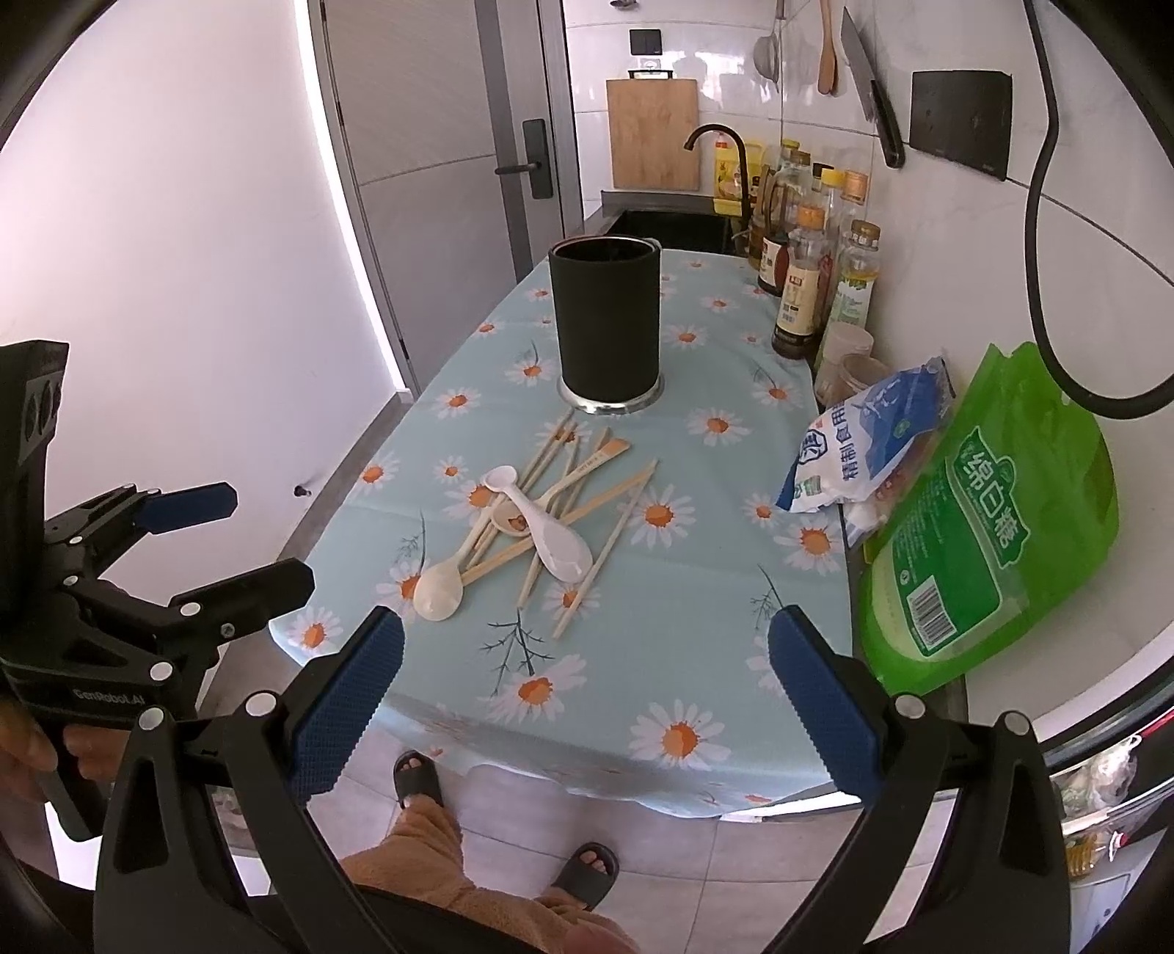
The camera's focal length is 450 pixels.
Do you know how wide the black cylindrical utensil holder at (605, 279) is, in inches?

Around 4.0 inches, I'd say.

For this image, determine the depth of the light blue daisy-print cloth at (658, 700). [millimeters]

Roughly 267 millimeters.

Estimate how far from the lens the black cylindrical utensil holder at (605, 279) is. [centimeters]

Roughly 36.6 centimeters.

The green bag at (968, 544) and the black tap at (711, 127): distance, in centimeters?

I get 110.3 centimeters.

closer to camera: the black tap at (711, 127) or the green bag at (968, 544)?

The nearer one is the green bag.

